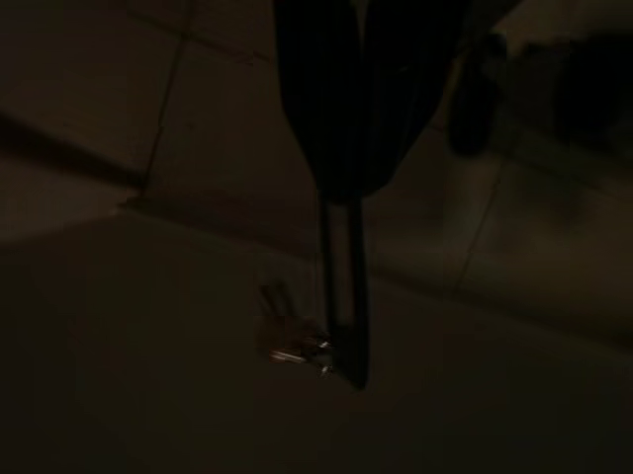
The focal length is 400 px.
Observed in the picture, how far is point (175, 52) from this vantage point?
602 mm

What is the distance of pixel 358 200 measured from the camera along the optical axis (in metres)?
0.094

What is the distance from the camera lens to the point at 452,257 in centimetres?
64.6

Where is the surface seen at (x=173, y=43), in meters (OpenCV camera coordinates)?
(-0.216, -0.283, 0.600)

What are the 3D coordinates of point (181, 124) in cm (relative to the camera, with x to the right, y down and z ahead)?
(-21.2, -16.8, 62.4)

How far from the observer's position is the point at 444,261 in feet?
2.106

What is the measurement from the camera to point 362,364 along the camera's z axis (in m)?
0.121

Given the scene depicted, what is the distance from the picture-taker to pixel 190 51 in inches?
23.64

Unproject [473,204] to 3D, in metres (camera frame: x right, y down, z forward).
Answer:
(0.253, -0.044, 0.648)

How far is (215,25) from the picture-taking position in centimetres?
59.0

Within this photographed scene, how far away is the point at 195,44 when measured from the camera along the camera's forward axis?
598 mm

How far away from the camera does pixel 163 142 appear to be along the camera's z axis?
63.0cm
